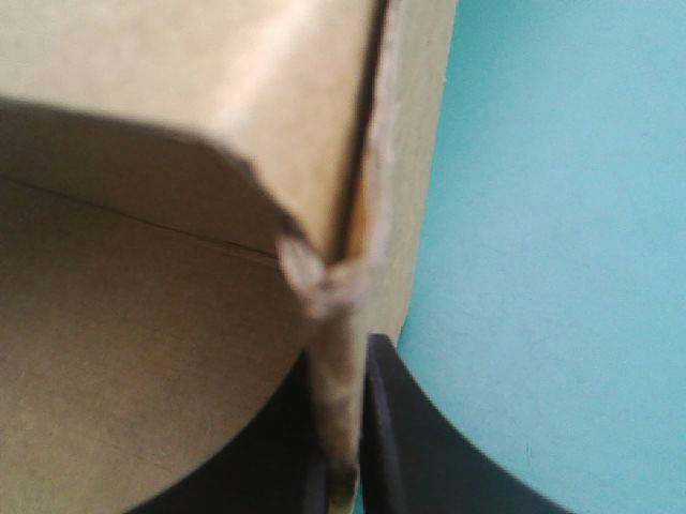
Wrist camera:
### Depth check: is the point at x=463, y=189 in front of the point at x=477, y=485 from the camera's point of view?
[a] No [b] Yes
a

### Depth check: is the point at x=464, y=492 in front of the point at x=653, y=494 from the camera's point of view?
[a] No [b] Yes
b

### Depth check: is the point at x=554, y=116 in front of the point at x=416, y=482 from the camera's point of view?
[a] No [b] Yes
a

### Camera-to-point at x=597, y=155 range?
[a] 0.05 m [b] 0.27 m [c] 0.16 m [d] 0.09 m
b

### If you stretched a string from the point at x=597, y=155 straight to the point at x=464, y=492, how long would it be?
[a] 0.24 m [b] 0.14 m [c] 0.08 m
a

